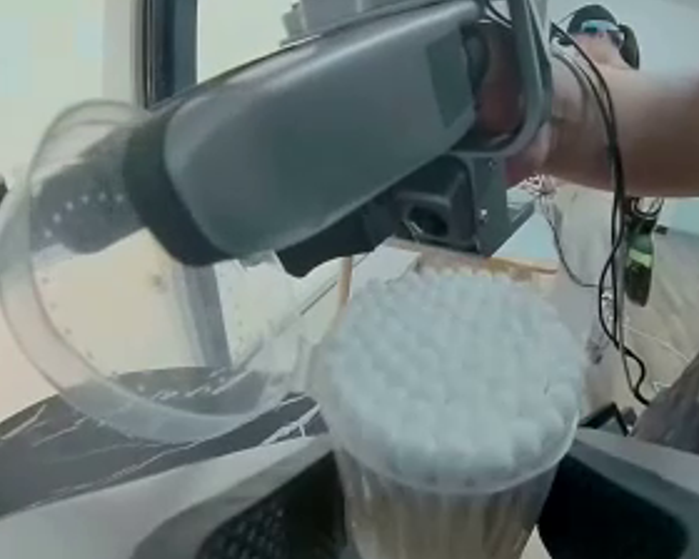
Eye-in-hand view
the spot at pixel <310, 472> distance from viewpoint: 0.09 metres
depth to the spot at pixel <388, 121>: 0.08 metres
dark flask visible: No
